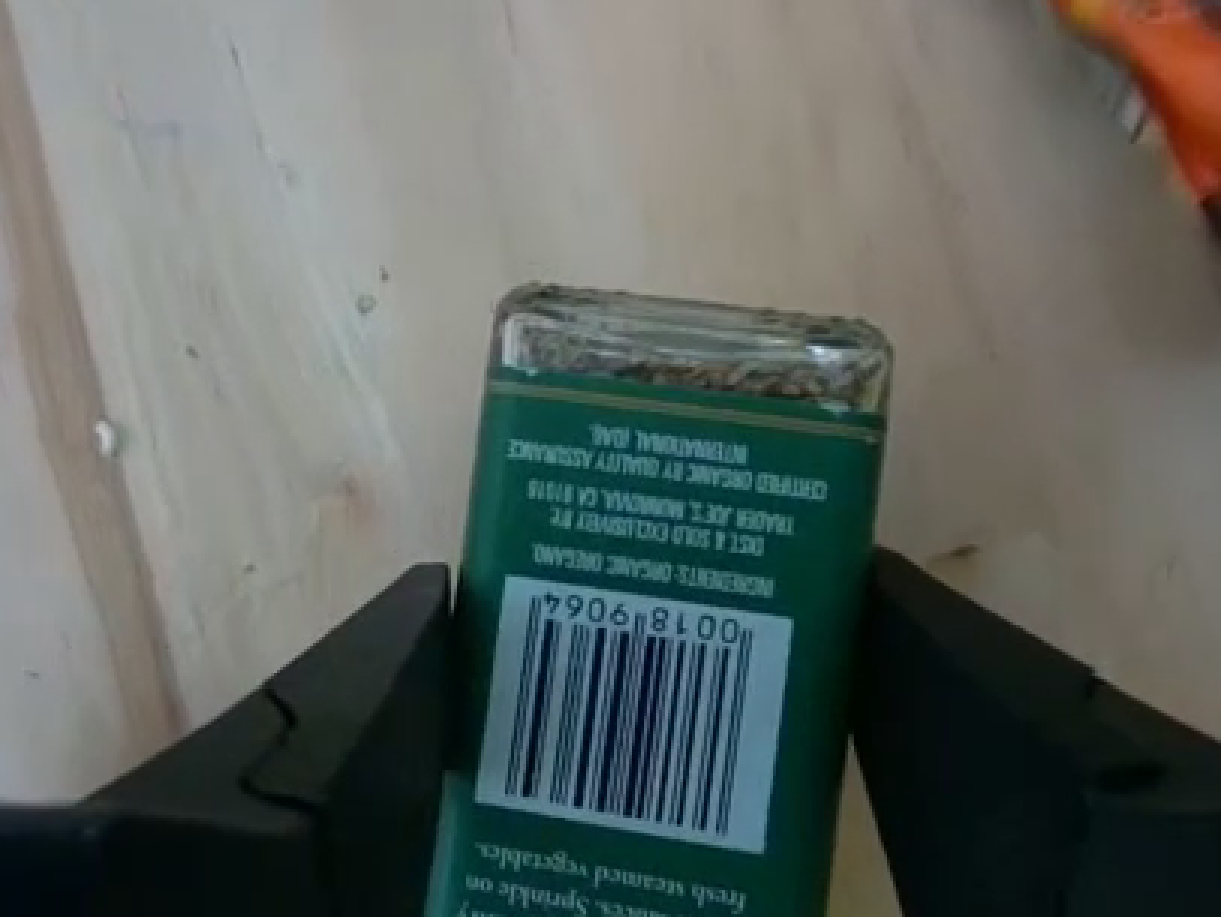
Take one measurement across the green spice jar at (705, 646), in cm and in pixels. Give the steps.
True span: about 3.8 cm
Endpoints: (458, 619), (850, 662)
Span in pixels = sqrt((850 - 458)^2 + (662 - 619)^2) = 394 px
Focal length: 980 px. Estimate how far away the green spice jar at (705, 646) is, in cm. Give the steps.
Distance = focal length * true span / span in pixels = 980 * 3.8 / 394 = 9.5 cm
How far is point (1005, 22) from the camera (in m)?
0.146
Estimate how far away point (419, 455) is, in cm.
15.0
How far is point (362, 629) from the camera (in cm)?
8.6
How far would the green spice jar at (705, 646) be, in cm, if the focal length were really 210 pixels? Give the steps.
Distance = focal length * true span / span in pixels = 210 * 3.8 / 394 = 2.0 cm
